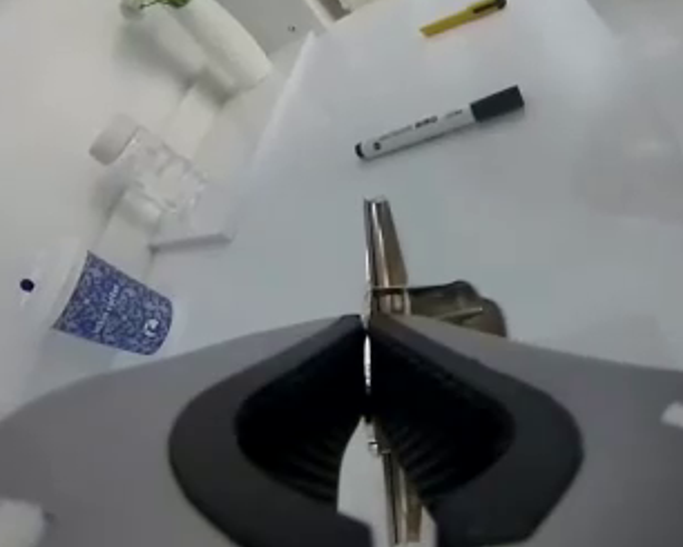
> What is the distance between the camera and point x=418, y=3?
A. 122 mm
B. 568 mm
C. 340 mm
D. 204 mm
C
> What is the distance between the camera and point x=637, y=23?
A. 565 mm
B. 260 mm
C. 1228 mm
B
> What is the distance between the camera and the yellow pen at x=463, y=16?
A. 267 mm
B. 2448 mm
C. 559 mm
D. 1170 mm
A
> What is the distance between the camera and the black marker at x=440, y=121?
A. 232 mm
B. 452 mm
A
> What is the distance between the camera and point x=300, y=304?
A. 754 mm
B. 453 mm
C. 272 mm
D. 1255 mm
C
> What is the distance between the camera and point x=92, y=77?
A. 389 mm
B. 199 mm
A
